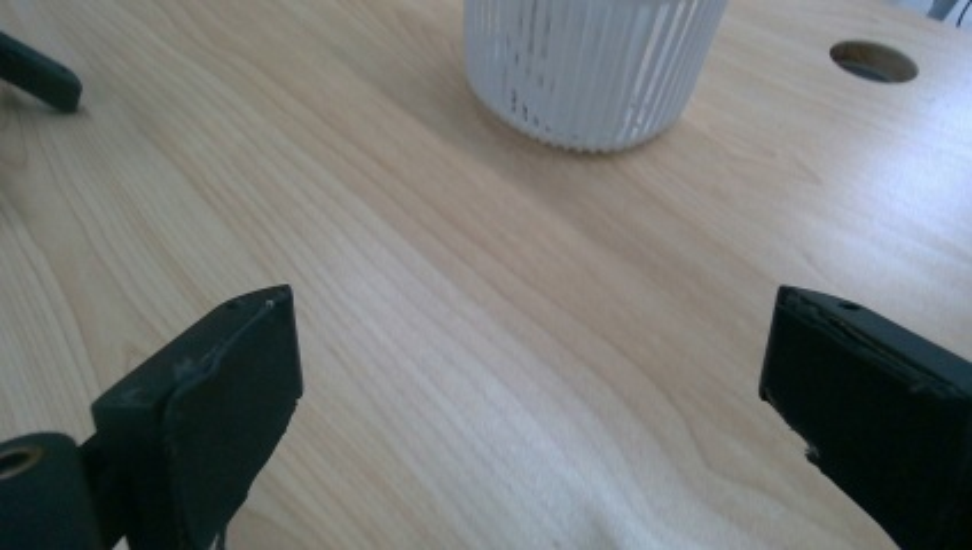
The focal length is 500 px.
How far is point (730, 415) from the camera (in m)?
0.17
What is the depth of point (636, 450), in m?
0.17
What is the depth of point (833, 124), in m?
0.27
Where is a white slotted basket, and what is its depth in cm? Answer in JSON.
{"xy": [585, 65], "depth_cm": 21.3}
